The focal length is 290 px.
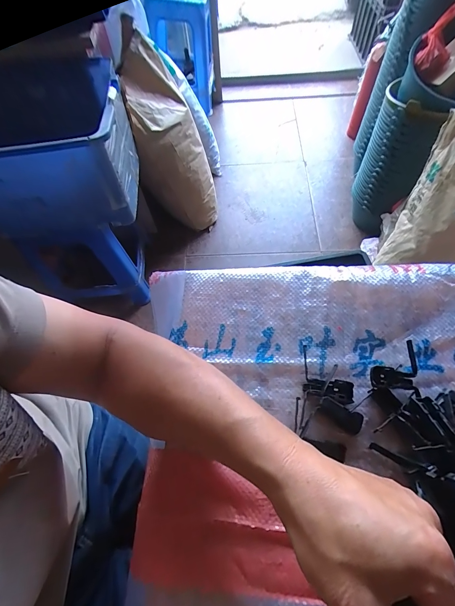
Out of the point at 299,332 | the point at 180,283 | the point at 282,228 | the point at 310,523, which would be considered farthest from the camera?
the point at 282,228

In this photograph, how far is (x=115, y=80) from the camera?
24.80 inches

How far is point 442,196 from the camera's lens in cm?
73.1

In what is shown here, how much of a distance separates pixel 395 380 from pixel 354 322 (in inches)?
2.93

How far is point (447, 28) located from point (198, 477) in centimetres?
133.8

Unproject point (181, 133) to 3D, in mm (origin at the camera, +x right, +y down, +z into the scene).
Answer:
(-165, -616, 1044)

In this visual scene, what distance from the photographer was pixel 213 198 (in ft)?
4.38

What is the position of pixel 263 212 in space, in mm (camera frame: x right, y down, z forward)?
(179, -450, 1433)

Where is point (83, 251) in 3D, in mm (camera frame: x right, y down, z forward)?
(-473, -168, 949)

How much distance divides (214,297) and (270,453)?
20.7 cm

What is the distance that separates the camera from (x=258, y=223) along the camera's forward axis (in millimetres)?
1422

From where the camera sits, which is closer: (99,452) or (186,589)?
(186,589)

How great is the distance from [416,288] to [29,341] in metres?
0.39

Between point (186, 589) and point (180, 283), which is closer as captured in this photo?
point (186, 589)

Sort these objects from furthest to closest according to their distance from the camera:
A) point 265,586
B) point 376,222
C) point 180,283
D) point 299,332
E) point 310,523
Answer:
point 376,222
point 180,283
point 299,332
point 265,586
point 310,523

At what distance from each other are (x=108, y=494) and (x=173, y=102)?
3.486 feet

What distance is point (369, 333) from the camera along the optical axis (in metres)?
0.33

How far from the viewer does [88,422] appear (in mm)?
408

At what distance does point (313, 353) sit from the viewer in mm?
321

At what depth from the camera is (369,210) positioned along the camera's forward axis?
119.8cm

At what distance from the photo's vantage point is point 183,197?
1194 mm

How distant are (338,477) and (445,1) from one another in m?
1.36

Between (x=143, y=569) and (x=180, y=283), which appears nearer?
(x=143, y=569)
